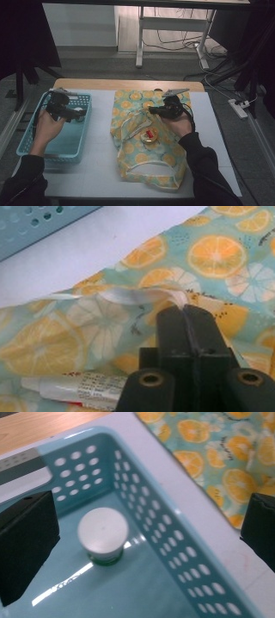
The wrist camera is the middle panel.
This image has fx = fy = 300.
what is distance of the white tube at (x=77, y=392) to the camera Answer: 195 mm
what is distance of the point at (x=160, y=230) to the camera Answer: 310 mm
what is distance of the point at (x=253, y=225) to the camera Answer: 274 mm
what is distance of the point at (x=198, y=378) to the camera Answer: 79 mm
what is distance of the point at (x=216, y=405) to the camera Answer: 78 mm
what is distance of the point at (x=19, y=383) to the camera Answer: 223 mm
